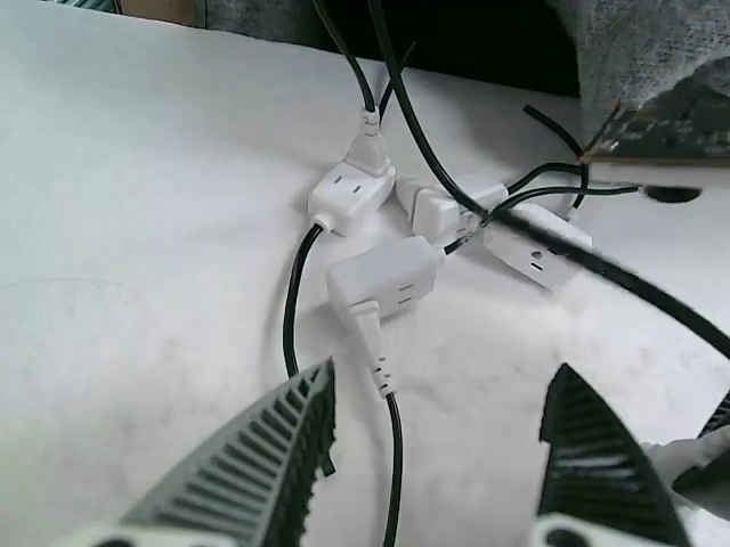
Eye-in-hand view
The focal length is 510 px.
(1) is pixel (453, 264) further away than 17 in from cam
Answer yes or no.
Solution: No
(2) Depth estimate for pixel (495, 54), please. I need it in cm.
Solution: About 39.1 cm from the camera.
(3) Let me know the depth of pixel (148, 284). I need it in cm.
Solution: It's about 24.3 cm away.
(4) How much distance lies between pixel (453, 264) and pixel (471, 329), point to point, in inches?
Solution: Straight line: 1.6 in.
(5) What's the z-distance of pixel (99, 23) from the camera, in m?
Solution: Its depth is about 0.383 m.
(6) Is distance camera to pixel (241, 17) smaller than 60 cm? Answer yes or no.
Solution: Yes
